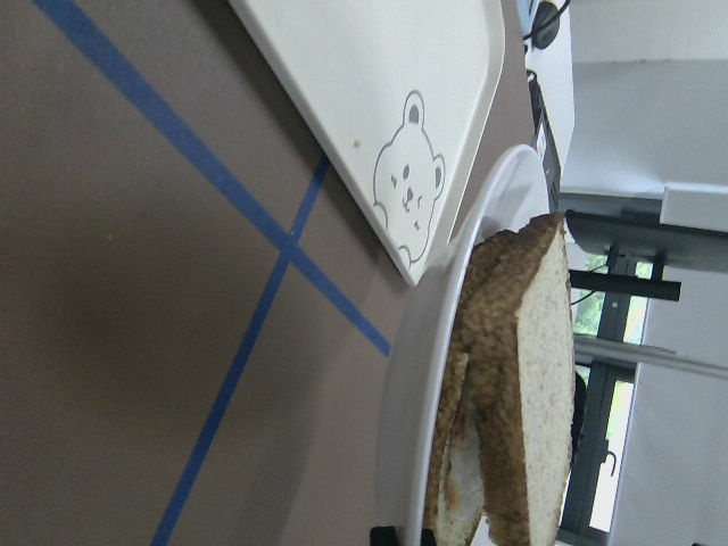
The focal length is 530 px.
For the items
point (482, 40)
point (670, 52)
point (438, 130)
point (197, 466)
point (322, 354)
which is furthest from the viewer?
point (670, 52)

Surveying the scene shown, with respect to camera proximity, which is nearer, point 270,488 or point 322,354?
point 270,488

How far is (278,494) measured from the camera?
0.976ft

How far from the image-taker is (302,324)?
0.963 feet

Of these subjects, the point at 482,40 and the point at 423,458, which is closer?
the point at 423,458

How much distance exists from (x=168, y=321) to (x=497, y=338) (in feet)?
0.419

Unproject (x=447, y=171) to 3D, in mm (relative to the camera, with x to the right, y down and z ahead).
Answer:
(71, -89, 451)

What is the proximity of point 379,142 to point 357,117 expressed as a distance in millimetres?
32

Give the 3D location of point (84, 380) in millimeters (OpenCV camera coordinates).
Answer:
(-95, 36, 180)

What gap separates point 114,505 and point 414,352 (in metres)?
0.131

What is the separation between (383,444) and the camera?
17.0 centimetres

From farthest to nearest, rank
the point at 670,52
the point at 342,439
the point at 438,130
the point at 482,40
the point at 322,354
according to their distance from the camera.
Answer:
the point at 670,52
the point at 482,40
the point at 438,130
the point at 342,439
the point at 322,354

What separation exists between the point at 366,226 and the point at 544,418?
7.47 inches

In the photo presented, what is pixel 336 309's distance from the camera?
0.324 meters

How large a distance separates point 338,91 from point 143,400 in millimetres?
184

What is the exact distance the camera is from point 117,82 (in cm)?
17.4

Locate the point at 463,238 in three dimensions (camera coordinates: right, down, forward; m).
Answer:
(0.034, -0.013, 0.181)

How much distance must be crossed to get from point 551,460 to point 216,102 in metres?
0.187

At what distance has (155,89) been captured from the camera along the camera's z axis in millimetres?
187

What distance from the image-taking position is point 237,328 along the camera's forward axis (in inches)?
9.67

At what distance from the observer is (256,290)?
0.254 meters

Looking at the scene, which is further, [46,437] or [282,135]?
[282,135]

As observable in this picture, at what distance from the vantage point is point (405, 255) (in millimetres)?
397
